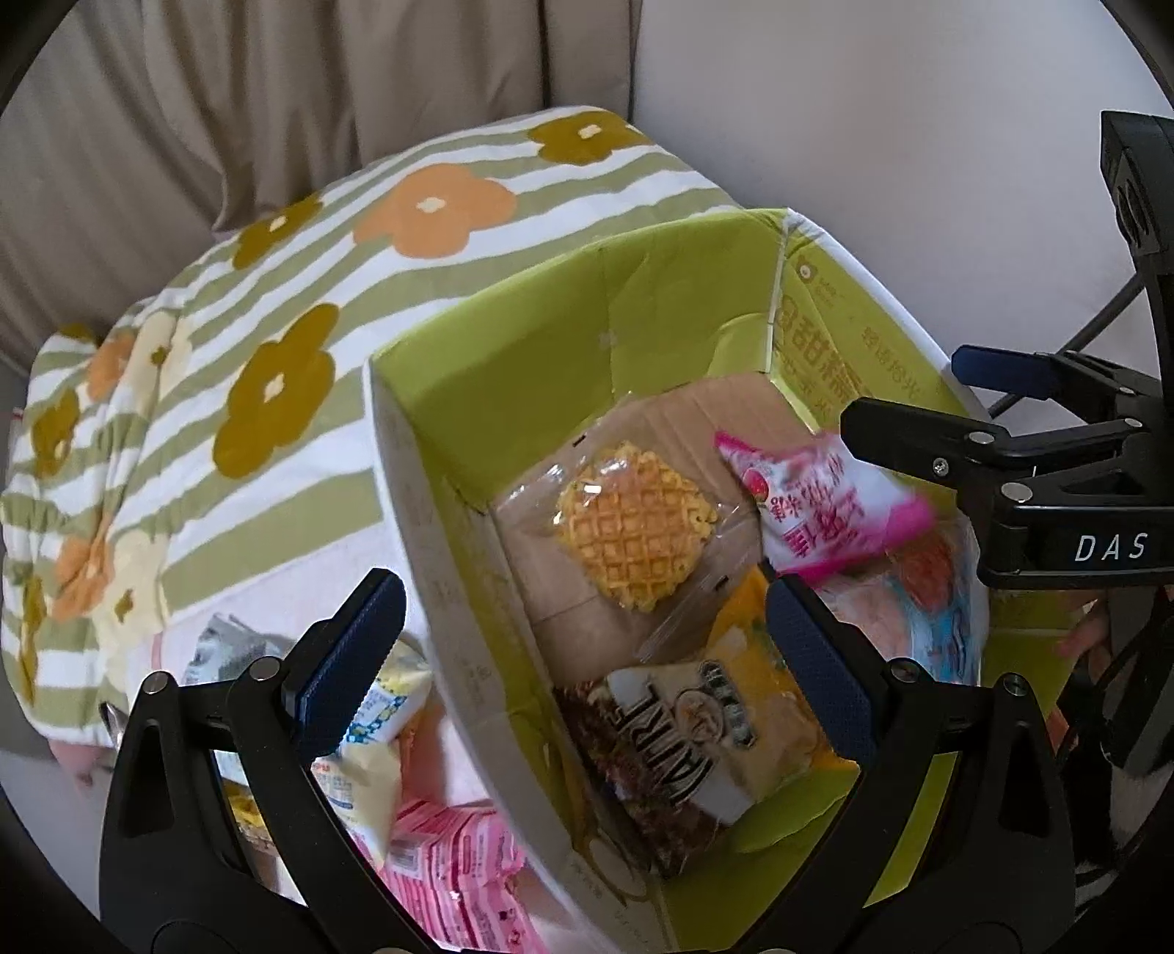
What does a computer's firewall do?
Blocks unwanted network traffic
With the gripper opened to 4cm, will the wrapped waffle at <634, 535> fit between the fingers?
Nope.
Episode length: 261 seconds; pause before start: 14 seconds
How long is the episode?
261 seconds
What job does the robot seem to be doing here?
Moving packaged snacks into or out of a box
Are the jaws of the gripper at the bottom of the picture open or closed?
The jaws are open, with a wide gap between them.
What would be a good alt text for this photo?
A robot gripper reaches over an open green-lined box holding packaged snacks, next to a striped flowery fabric.
